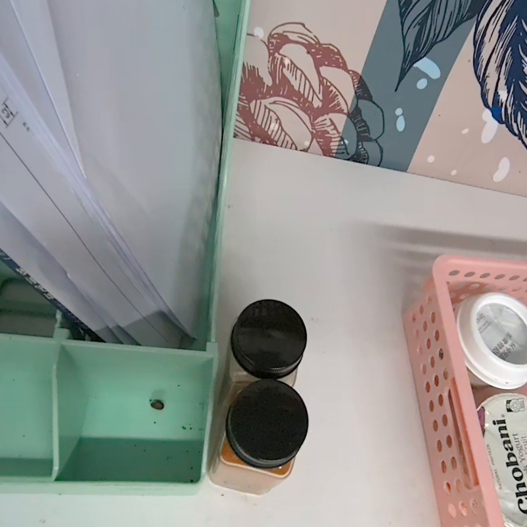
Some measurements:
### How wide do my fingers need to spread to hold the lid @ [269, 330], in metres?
0.042

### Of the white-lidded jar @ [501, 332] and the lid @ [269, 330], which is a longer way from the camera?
white-lidded jar

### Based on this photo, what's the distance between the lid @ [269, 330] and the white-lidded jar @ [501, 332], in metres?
0.191

